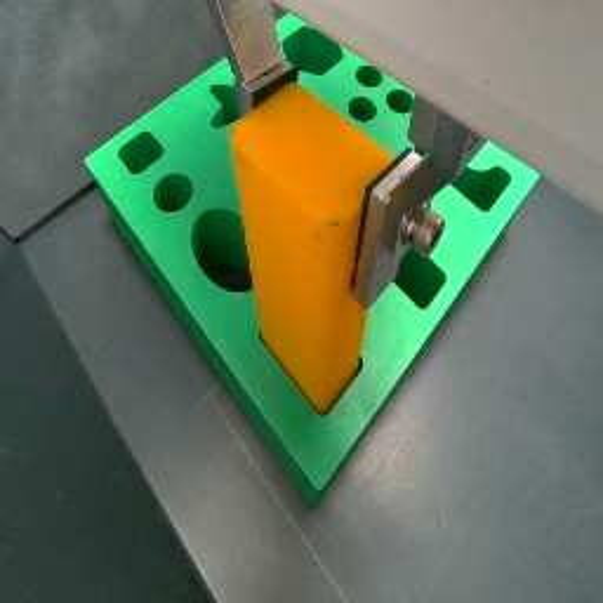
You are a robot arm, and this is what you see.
Depth of the point at x=194, y=29 minus depth of the point at x=151, y=305?
1) 0.024 m
2) 0.040 m
3) 0.068 m
3
How far is the point at x=380, y=512 from where the picture was taken?
1) 0.219 m
2) 0.128 m
1
So how far away from us is the point at x=495, y=224 in this picture?
1) 0.239 m
2) 0.111 m
1
